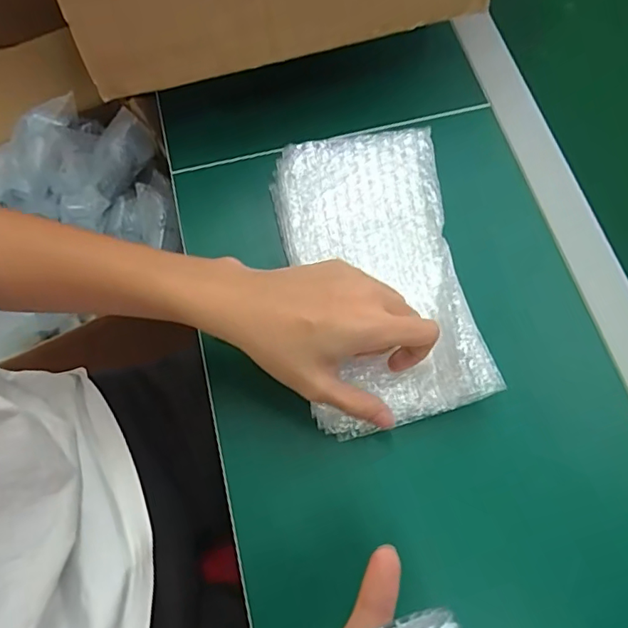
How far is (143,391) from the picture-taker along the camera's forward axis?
0.452m

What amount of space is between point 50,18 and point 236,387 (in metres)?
0.820

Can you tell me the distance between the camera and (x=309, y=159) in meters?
0.409

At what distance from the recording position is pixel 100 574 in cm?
36.0

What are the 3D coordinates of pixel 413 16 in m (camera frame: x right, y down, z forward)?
(0.078, -0.233, 0.404)

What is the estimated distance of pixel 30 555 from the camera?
12.64 inches

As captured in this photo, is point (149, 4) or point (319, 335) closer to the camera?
point (319, 335)

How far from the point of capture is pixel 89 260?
331mm

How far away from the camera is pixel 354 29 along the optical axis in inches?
15.74

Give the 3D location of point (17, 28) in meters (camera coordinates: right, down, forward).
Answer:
(-0.518, -0.499, 0.900)

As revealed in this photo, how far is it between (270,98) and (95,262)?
0.734 ft

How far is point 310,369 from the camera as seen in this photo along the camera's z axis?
12.62 inches

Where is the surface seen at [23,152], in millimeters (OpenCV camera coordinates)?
(-457, -255, 812)

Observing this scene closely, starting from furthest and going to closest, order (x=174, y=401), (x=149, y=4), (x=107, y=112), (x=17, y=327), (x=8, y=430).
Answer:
(x=107, y=112) → (x=17, y=327) → (x=174, y=401) → (x=149, y=4) → (x=8, y=430)

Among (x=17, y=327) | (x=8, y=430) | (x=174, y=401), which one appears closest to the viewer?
(x=8, y=430)

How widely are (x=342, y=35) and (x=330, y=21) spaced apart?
1.4cm

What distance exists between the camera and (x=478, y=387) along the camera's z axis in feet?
1.097

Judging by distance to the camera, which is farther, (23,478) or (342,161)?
(342,161)

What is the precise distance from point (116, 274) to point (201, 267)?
54 mm

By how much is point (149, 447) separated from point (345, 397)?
203 mm

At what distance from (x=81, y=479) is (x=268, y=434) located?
14.8 cm

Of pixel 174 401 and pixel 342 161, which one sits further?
pixel 174 401

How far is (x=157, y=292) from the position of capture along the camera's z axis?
32.9cm
